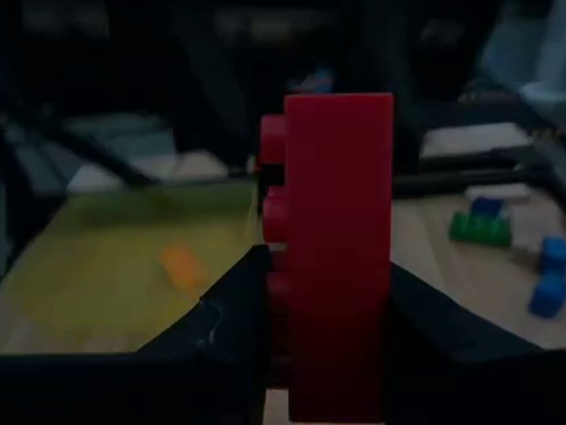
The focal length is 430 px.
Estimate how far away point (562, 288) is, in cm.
40.6
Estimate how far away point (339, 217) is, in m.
0.077
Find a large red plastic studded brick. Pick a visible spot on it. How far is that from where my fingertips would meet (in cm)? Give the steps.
Where the fingertips would meet: pixel (318, 265), depth ≈ 10.9 cm
Large red plastic studded brick: pixel (334, 249), depth ≈ 7.8 cm
Ahead = object depth − fingertip depth = 7.8 − 10.9 = -3.1 cm
Right of the fingertips ≈ 0.0 cm
Down from the fingertips ≈ -0.8 cm
Distance = √(ahead² + right² + down²) = √((-3.1)² + 0.0² + (-0.8)²) = 3.2 cm
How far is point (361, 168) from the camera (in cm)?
7.6
